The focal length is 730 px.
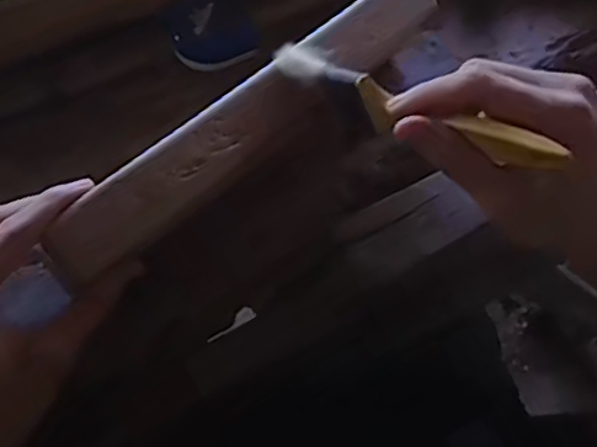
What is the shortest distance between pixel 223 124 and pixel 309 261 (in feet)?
0.397

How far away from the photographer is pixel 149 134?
504 millimetres

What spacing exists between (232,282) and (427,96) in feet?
0.574

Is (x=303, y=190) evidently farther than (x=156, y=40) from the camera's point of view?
No

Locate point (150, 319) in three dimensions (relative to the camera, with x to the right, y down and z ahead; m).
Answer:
(-0.085, 0.055, 0.419)

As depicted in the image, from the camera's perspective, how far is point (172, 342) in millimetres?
424

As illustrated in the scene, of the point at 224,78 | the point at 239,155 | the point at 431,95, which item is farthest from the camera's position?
the point at 224,78

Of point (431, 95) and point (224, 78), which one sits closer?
point (431, 95)

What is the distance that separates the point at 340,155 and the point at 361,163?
0.049 feet

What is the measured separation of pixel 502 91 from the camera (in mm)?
340

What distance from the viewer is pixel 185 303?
435 mm

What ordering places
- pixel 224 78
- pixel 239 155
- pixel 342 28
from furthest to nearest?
pixel 224 78 > pixel 342 28 > pixel 239 155

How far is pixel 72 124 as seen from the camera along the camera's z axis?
19.84 inches

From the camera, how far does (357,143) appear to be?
18.98 inches

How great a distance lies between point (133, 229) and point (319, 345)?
158mm

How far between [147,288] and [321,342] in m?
0.121

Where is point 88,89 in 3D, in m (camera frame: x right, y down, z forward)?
(-0.149, -0.095, 0.518)

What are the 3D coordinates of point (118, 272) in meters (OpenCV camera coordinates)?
(-0.092, 0.025, 0.373)

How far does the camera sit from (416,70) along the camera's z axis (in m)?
0.540

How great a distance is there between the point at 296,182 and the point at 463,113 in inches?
6.02

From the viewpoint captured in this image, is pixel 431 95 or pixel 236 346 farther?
pixel 236 346

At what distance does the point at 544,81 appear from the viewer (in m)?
0.343

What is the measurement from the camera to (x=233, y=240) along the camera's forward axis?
0.459m
